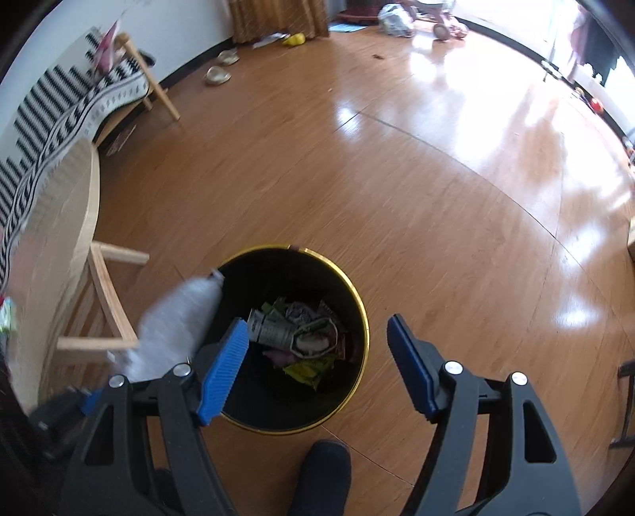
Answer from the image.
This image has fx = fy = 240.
the surface at <309, 157> vs the surface at <401, 72> farther:
The surface at <401, 72>.
the surface at <149, 188> → the surface at <309, 157> length:
26.9 in.
straight-line distance the surface at <401, 72> to the surface at <442, 134>:
19.6 in.
the surface at <381, 232> distance from viewpoint:
22.9 in.
the surface at <366, 433> depth estimate:
16.7 in.
nearest pick (the surface at <149, 188>, the surface at <442, 134>):
The surface at <442, 134>.
